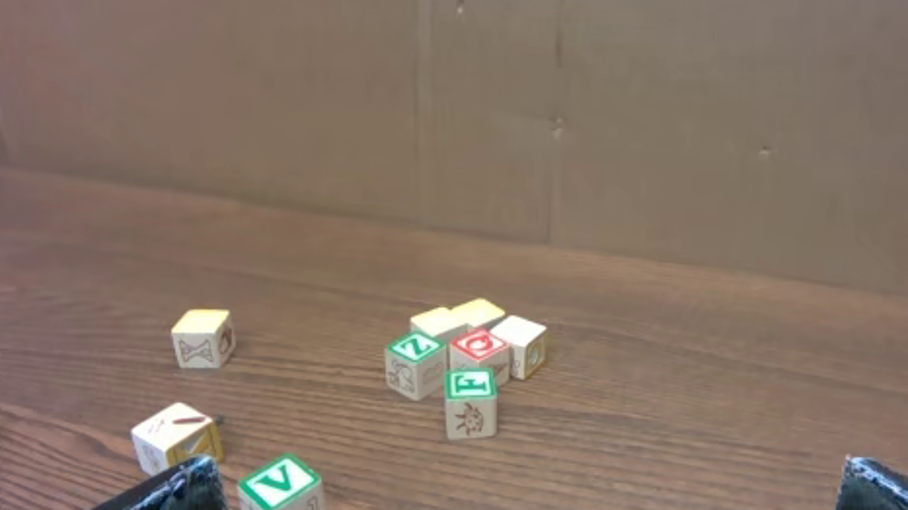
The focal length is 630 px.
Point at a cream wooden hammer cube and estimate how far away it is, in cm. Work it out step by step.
Position in the image: (205, 339)
Opposite edges: (203, 310), (203, 366)
Size in the image = 366 - 310 = 56 px
Physical size ~ 4.0 cm
Distance from the camera = focal length * physical size / size in the image = 630 * 4.0 / 56 = 45.0 cm
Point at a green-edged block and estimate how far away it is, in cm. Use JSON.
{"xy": [283, 477], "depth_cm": 31.0}
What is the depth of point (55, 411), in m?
0.396
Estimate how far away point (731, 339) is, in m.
0.498
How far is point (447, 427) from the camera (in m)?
0.381
